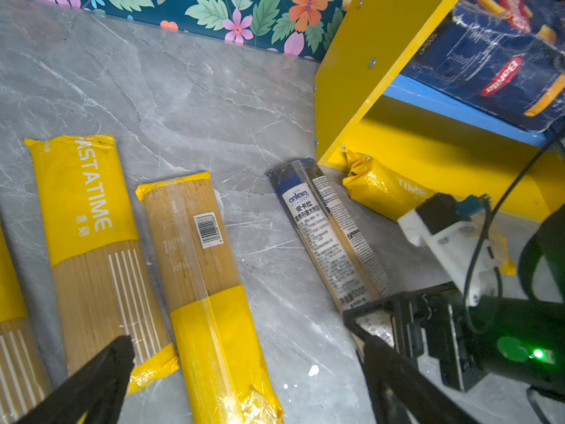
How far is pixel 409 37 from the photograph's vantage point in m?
0.247

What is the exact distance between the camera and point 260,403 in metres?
0.205

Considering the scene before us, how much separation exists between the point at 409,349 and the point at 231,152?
0.292m

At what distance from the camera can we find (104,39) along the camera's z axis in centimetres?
34.7

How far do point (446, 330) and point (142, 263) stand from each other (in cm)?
27.2

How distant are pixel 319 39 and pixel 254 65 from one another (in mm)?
169

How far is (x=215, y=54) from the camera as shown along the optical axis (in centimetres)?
42.1

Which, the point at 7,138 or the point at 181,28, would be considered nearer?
the point at 7,138

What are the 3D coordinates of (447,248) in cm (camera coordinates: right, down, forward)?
(14.2, 3.0, 22.9)

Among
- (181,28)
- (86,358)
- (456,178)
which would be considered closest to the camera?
(86,358)

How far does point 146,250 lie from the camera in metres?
0.249

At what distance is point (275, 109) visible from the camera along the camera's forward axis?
41.5 cm

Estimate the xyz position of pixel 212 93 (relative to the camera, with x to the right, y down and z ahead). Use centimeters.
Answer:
(-11.8, -18.4, 38.0)

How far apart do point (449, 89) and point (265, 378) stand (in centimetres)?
34.9

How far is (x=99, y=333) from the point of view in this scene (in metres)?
0.182

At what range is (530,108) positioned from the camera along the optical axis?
0.301 metres

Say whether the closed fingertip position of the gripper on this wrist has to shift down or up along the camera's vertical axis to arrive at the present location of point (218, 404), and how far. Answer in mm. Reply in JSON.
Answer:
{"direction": "down", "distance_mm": 102}

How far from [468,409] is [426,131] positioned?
42.8 cm

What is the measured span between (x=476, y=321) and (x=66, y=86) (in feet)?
1.696

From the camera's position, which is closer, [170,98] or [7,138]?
[7,138]

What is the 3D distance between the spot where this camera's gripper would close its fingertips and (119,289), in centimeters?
17.5

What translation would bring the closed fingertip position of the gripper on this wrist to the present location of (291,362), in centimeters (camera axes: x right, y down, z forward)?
(2.2, 10.2, 16.8)

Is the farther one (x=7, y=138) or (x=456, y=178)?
(x=456, y=178)

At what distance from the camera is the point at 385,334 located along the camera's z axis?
262 millimetres

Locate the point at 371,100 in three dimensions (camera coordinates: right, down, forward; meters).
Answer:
(0.101, -0.121, 0.295)

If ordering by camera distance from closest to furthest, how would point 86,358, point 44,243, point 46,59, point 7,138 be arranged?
point 86,358 → point 44,243 → point 7,138 → point 46,59

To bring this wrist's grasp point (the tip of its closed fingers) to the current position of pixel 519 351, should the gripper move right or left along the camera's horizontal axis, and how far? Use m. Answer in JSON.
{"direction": "right", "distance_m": 0.171}
